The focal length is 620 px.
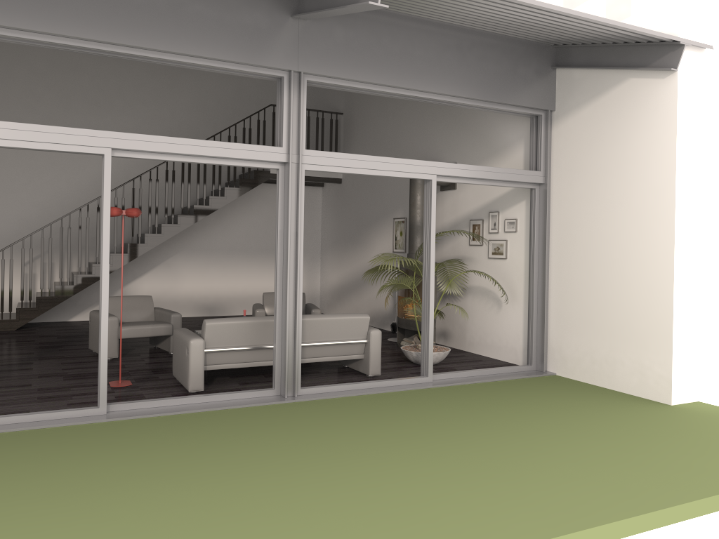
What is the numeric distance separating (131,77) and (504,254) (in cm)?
859

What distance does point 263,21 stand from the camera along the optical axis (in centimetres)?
565

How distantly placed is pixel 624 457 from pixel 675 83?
11.7 feet

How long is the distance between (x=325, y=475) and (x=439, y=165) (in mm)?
3684

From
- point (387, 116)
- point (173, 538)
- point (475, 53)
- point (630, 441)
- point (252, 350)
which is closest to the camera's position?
point (173, 538)

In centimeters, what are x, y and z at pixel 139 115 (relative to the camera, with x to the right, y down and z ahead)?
(-445, -263, 1258)

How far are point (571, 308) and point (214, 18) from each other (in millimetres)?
4801

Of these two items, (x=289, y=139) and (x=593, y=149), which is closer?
(x=289, y=139)

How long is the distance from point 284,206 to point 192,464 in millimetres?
2591

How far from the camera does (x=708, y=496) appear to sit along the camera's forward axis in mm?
3704

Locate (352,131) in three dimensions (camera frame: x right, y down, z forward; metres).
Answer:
(-0.14, -2.21, 12.06)

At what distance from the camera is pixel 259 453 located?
4306 mm

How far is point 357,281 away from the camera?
11770mm

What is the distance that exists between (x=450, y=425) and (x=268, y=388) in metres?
1.82

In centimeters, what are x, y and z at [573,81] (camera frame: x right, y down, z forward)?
(242, -186, 704)

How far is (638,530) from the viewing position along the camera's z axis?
3.42 metres

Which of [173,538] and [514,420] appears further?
[514,420]

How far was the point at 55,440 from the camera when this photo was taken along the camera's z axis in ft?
14.8

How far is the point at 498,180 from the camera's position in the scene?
6994 mm

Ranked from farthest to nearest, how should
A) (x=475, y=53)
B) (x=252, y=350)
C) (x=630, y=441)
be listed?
(x=475, y=53) → (x=252, y=350) → (x=630, y=441)

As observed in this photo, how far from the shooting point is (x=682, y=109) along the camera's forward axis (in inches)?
233

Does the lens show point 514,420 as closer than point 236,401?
Yes

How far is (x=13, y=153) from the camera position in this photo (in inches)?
421
